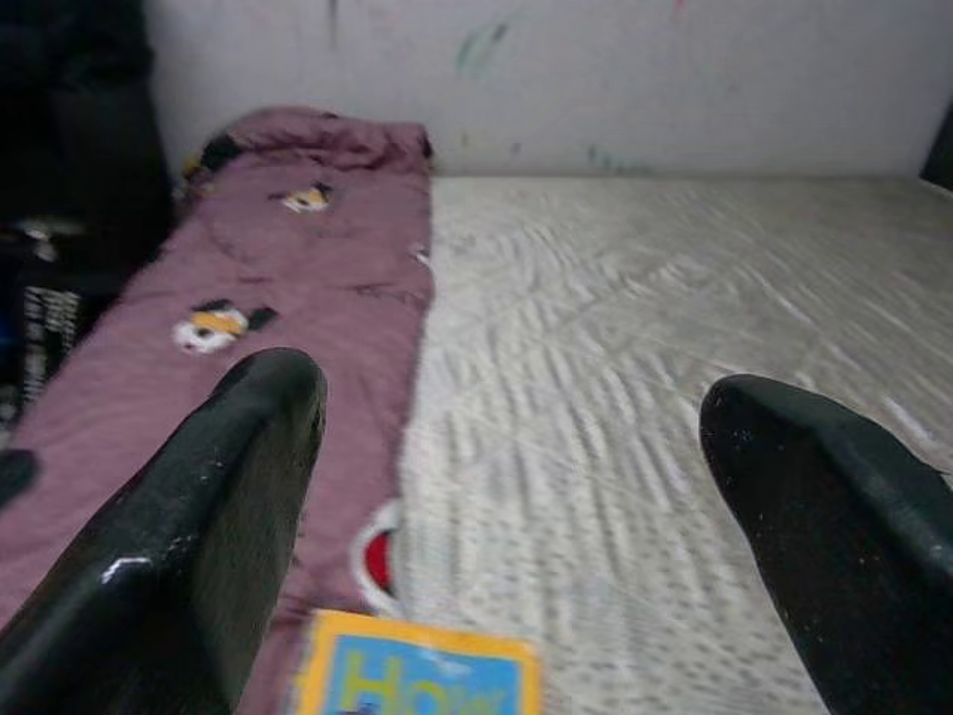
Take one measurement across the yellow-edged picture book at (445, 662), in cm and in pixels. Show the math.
Actual size ≈ 16.4 cm
Edge pixels: (304, 662), (536, 662)
Size in pixels = 536 - 304 = 232 px
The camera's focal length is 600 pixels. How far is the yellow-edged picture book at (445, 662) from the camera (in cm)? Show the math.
Depth = focal length * actual size / size in pixels = 600 * 16.4 / 232 = 42.4 cm
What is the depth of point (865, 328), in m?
0.879
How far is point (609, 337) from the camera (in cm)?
83.0
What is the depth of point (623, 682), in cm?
43.8
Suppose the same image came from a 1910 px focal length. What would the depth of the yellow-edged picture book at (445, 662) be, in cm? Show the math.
Depth = focal length * actual size / size in pixels = 1910 * 16.4 / 232 = 135.0 cm
